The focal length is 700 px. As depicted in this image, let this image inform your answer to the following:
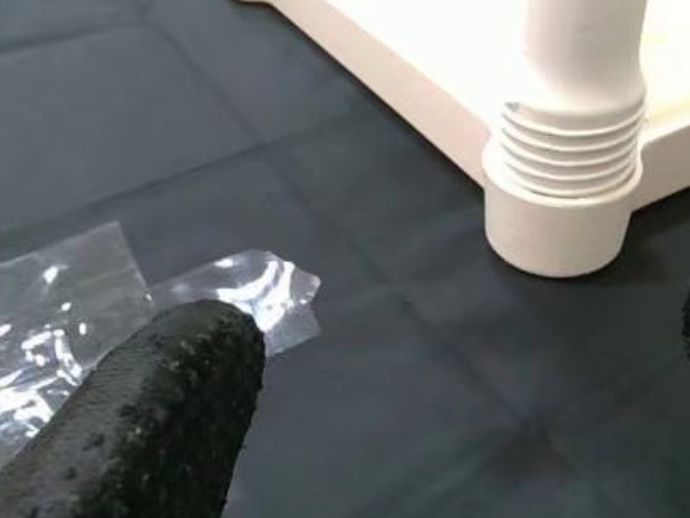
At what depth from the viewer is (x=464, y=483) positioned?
0.18 m

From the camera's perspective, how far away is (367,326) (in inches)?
9.14

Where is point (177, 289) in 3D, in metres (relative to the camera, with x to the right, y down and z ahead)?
(-0.060, 0.011, 0.257)

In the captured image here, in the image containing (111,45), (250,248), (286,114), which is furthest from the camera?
(111,45)

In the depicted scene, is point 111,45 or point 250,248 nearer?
point 250,248

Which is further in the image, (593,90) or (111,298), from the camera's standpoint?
(111,298)

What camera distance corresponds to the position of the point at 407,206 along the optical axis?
11.07 inches

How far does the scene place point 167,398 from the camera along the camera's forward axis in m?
0.07

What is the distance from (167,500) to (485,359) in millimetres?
157

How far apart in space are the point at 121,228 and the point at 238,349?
21.5 cm

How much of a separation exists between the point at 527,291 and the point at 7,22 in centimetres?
40.7

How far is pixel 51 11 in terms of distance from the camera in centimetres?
48.5

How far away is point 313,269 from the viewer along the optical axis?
25.8cm

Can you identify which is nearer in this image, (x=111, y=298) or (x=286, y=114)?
(x=111, y=298)

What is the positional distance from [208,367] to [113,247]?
21.4 centimetres

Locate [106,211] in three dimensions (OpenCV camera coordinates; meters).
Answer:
(-0.099, -0.020, 0.300)

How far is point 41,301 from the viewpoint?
262mm

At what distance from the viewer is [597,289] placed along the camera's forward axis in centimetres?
23.0

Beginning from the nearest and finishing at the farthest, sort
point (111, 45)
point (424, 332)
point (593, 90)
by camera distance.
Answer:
point (593, 90)
point (424, 332)
point (111, 45)

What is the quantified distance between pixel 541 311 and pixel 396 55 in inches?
5.79

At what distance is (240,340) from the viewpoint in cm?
9.2

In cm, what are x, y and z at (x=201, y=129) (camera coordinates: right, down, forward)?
(-6.9, -6.3, 34.5)

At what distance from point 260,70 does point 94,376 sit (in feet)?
1.10
